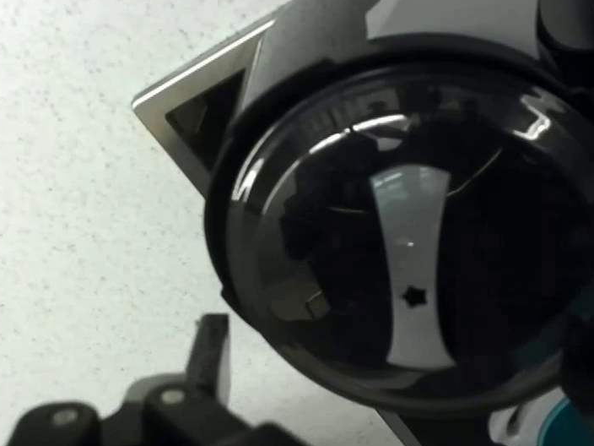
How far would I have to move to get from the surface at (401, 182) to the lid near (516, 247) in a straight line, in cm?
About 3.2 cm.
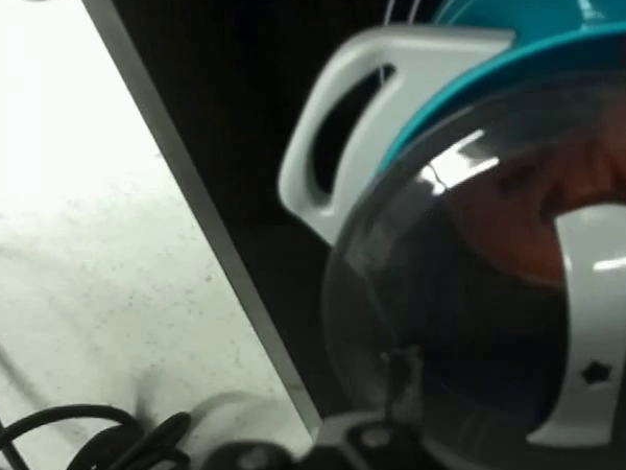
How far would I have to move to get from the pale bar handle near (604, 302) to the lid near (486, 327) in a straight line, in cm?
About 2.5 cm.
